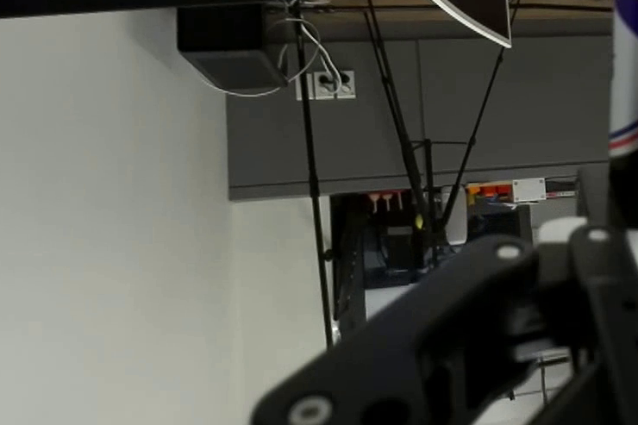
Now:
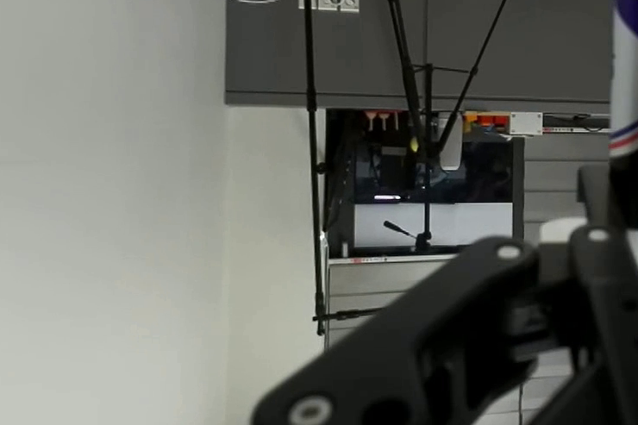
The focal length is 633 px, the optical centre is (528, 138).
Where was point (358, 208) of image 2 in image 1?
[368, 293]
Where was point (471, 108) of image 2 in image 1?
[472, 180]
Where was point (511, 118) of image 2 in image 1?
[514, 186]
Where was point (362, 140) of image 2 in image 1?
[367, 224]
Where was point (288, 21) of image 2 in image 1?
[287, 113]
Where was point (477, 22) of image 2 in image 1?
[471, 96]
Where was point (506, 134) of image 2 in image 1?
[510, 202]
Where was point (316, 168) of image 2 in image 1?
[323, 256]
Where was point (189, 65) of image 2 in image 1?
[191, 164]
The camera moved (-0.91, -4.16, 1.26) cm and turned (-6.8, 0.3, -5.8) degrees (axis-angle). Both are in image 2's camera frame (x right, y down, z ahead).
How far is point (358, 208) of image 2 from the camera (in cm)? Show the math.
In image 1: (368, 293)
Lens distortion: small
Corrected for the turn = (368, 293) rotated by (6.8, -0.3, 5.8) degrees = (357, 199)
Parallax in y = 199 - 208 = -9 px, too small to triangulate
Depth by eye ~ 313.5 cm
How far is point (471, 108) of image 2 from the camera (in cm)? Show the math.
In image 1: (472, 180)
Lens distortion: small
Corrected for the turn = (472, 180) rotated by (6.8, -0.3, 5.8) degrees = (469, 99)
Parallax in y = 99 - 108 = -9 px, too small to triangulate
Depth by eye ~ 274.2 cm
